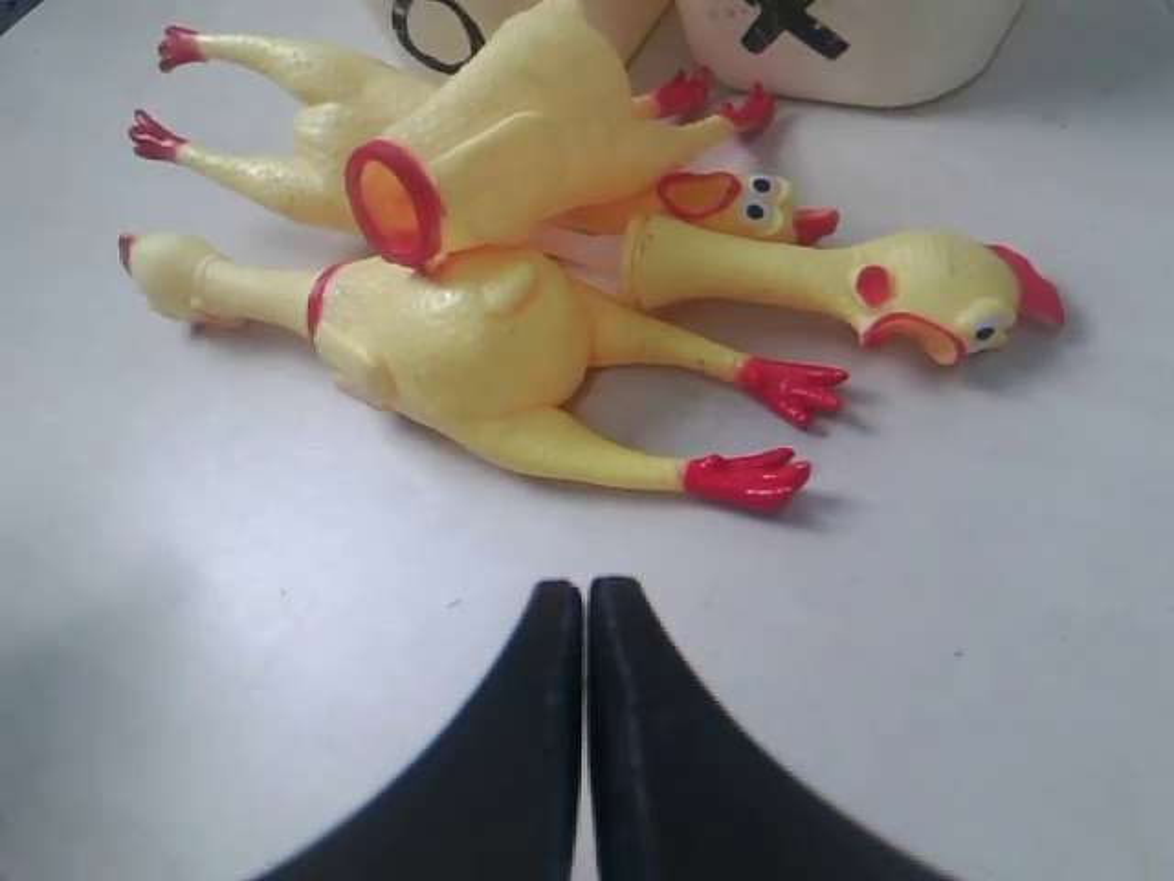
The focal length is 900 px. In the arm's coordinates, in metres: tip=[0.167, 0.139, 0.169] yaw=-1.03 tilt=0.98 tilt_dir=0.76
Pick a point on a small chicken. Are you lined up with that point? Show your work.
Small chicken: at (479, 349)
Going straight down, the gripper lands at: (767, 850)
Gap right in the image ≈ -0.080 m
Gap up in the image ≈ 0.162 m
Image right, in the arm's axes = (cos(yaw), sin(yaw)) = (cos(-1.03), sin(-1.03)) = (0.515, -0.857)
Image up, in the arm's axes = (-sin(yaw), cos(yaw)) = (0.857, 0.515)
Move = gap right · image right + gap up · image up = -0.080 · (0.515, -0.857) + 0.162 · (0.857, 0.515) = (0.098, 0.152) m
Target = tip + move = (0.167, 0.139) + (0.098, 0.152) = (0.265, 0.291) m
Length of the move = √(0.098² + 0.152²) = 0.181 m
Lined up (within 0.02 m)? 0.181 ≥ 0.02, so no
